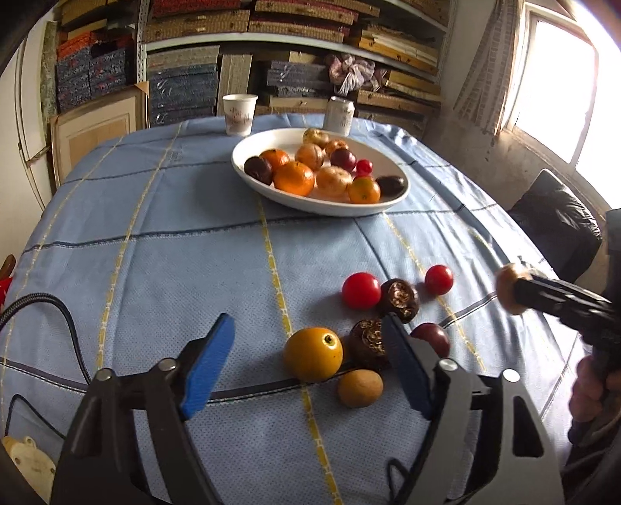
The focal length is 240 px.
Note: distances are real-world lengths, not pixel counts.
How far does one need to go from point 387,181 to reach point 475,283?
17.7 cm

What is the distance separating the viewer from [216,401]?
0.13m

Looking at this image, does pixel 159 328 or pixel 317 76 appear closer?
pixel 159 328

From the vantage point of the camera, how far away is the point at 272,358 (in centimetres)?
15.7

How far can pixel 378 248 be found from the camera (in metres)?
0.25

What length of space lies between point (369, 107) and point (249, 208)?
1355mm

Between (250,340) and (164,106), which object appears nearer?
(250,340)

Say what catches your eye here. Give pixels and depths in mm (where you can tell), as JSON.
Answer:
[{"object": "paper cup", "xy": [240, 115], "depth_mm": 401}, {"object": "blue cloth", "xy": [163, 272], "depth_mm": 189}, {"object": "dark wrinkled fruit", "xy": [369, 343], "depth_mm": 148}, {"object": "orange-yellow fruit", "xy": [312, 354], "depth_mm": 132}, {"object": "dark red plum", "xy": [433, 338]}, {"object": "smaller red tomato", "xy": [438, 280], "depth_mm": 206}]

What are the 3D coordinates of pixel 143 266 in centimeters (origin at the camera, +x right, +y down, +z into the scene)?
(-15.5, 1.0, 18.8)

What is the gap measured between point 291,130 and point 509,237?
0.46 m

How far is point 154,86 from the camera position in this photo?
812 millimetres

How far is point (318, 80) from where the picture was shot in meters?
1.11

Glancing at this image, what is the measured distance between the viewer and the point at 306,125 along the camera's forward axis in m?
0.53

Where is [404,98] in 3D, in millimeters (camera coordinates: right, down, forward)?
(632, -1029, 1213)

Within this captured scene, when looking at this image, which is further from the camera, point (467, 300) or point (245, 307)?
point (467, 300)

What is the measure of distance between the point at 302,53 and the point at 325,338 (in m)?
1.49

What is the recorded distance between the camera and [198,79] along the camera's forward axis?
35.36 inches

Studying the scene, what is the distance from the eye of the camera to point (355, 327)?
6.52 inches
